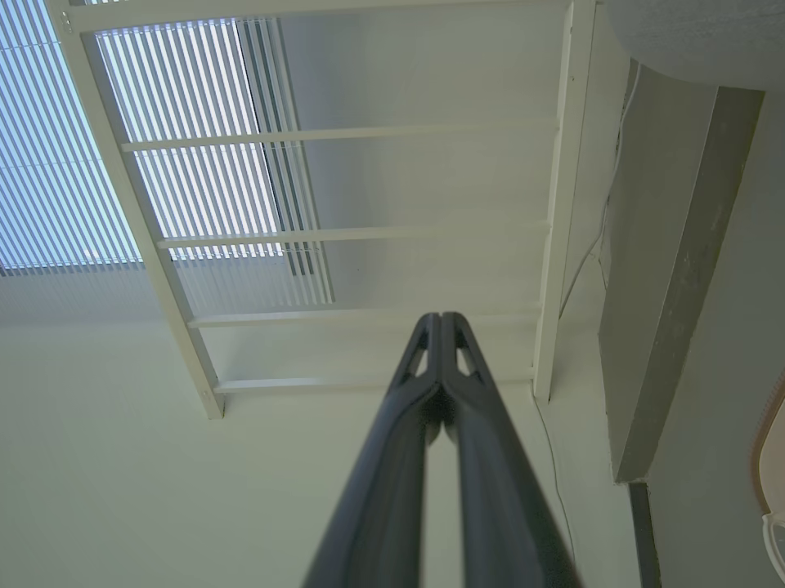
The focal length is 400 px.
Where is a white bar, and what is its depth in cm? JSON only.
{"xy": [525, 123], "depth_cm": 71.9}
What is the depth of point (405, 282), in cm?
110.8
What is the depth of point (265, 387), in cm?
107.2
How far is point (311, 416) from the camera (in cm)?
106.8
